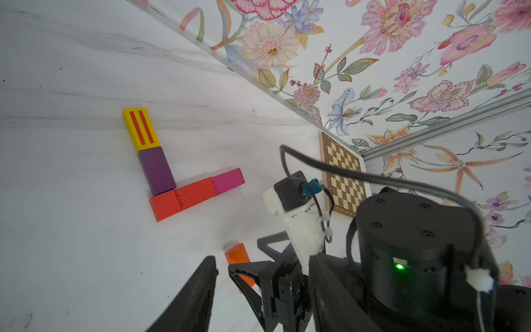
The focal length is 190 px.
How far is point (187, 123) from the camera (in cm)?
31.8
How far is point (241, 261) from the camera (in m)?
0.285
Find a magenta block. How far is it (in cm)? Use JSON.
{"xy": [225, 181], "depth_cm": 31.3}
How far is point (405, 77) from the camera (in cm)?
53.1
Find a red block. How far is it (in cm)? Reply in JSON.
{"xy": [198, 191], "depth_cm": 27.7}
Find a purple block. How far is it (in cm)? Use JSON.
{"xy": [152, 157], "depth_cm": 25.3}
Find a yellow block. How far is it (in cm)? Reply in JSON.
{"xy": [137, 119], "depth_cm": 25.6}
